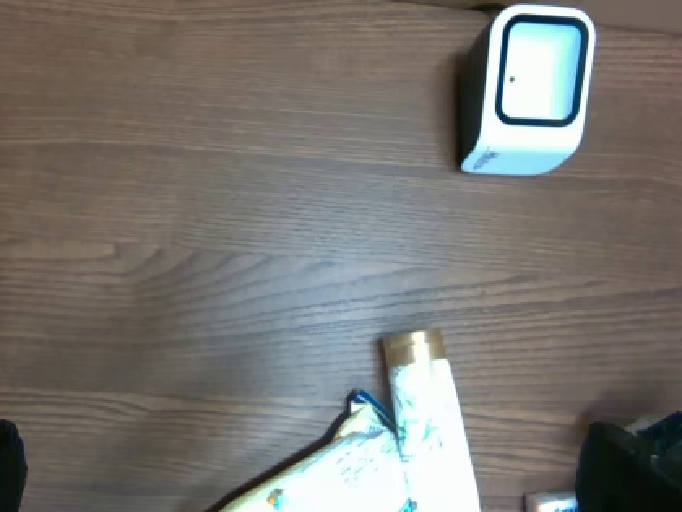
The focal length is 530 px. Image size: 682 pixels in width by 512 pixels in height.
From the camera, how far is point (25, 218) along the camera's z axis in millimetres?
419

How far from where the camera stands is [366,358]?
458mm

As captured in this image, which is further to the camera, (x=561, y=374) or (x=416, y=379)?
(x=561, y=374)

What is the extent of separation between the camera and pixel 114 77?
1.481 feet

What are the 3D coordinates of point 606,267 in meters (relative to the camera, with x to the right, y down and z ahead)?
(0.246, 0.011, 0.514)

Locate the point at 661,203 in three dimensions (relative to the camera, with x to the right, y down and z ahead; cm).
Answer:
(30.6, -5.0, 53.5)

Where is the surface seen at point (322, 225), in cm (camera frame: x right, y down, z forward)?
(-1.8, -2.7, 46.8)

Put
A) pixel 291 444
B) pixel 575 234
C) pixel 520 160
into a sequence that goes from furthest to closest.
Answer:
pixel 575 234
pixel 520 160
pixel 291 444

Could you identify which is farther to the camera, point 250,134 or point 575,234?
point 575,234

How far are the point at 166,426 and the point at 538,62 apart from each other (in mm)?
419

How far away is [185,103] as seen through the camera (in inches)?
18.11

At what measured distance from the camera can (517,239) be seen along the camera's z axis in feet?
1.643

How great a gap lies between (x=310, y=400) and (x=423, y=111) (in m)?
0.282

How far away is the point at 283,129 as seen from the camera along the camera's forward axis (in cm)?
47.4

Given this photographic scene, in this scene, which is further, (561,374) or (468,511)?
(561,374)

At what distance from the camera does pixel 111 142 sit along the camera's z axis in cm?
44.3

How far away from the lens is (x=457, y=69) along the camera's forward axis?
0.514m

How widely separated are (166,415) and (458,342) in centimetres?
25.9

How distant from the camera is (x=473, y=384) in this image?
47.4 centimetres

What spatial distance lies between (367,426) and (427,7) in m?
0.392

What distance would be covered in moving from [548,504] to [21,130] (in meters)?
0.550

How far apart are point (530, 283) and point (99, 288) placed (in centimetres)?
38.0

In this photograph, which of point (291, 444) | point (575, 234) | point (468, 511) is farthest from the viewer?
point (575, 234)
